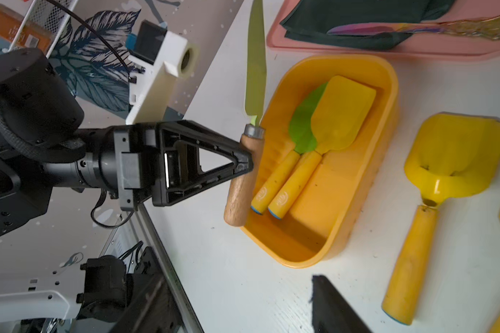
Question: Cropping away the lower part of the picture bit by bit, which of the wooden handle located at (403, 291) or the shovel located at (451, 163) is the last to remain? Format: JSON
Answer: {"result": "the shovel"}

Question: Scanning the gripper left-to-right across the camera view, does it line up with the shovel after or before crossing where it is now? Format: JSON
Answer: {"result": "after"}

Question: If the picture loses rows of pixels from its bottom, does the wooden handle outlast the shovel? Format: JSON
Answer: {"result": "no"}

